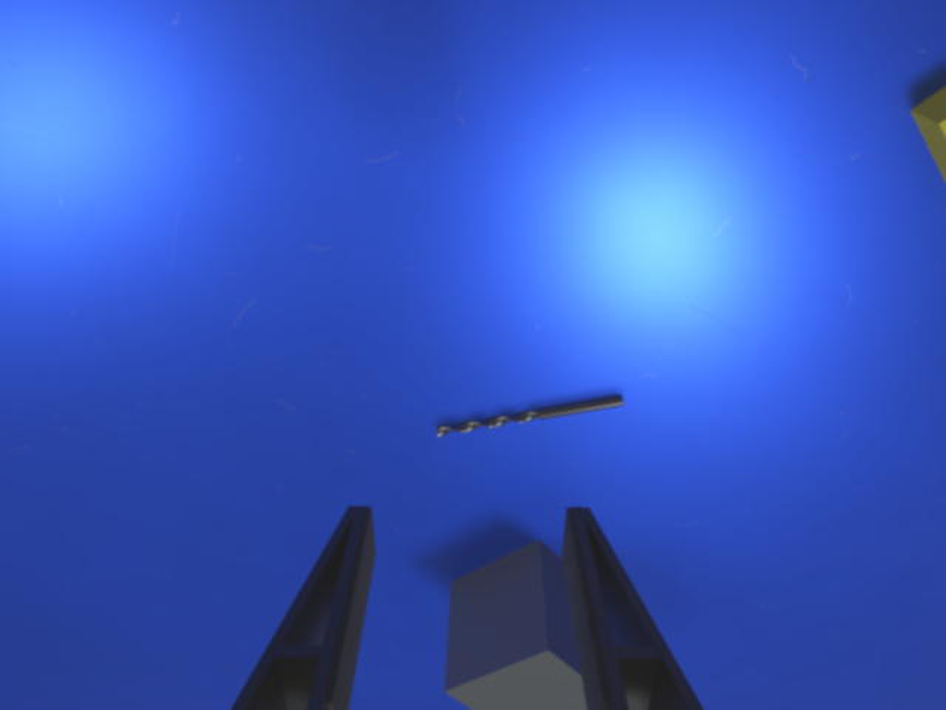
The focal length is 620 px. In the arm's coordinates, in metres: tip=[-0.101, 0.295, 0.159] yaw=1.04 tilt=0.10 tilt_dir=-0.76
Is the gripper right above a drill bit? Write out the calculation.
Drill bit: at (540, 413)
Going straight down, the gripper lands at: (478, 259)
Gap right in the picture ~ 0.024 m
Gap up in the picture ~ -0.058 m
Picture right, in the arm's axes = (cos(yaw), sin(yaw)) = (cos(1.04), sin(1.04)) = (0.506, 0.862)
Picture up, in the arm's axes = (-sin(yaw), cos(yaw)) = (-0.862, 0.506)
Move = gap right * picture right + gap up * picture up = 0.024 * (0.506, 0.862) + (-0.058) * (-0.862, 0.506) = (0.062, -0.009) m
New position = tip + move = (-0.101, 0.295) + (0.062, -0.009) = (-0.039, 0.286) m
Distance to move = sqrt(0.062**2 + (-0.009)**2) = 0.063 m
Lined up (within 0.02 m)? 0.063 >= 0.02, so no
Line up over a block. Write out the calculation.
Block: at (513, 636)
Going straight down, the gripper lands at: (478, 259)
Gap right in the picture ~ 0.016 m
Gap up in the picture ~ -0.140 m
Picture right, in the arm's axes = (cos(yaw), sin(yaw)) = (cos(1.04), sin(1.04)) = (0.506, 0.862)
Picture up, in the arm's axes = (-sin(yaw), cos(yaw)) = (-0.862, 0.506)
Move = gap right * picture right + gap up * picture up = 0.016 * (0.506, 0.862) + (-0.140) * (-0.862, 0.506) = (0.129, -0.057) m
New position = tip + move = (-0.101, 0.295) + (0.129, -0.057) = (0.028, 0.238) m
Distance to move = sqrt(0.129**2 + (-0.057)**2) = 0.141 m
Lined up before the move (within 0.02 m)? 0.141 >= 0.02, so no
